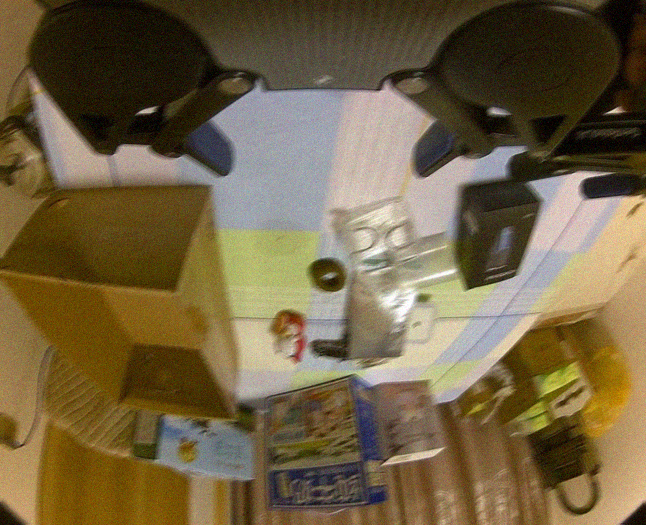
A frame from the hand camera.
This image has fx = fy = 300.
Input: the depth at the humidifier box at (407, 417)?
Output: ~57 cm
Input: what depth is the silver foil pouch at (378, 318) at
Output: ~38 cm
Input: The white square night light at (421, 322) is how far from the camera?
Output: ~41 cm
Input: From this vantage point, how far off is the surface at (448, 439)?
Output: ~142 cm
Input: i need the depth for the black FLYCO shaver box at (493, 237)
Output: ~29 cm
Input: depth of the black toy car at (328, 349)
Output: ~47 cm
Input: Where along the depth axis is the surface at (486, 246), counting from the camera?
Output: ~30 cm
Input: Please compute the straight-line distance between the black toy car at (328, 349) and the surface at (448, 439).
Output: ~155 cm
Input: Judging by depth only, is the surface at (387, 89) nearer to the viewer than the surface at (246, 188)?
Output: Yes
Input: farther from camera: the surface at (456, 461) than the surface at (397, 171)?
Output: Yes
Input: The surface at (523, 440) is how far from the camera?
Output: ~139 cm
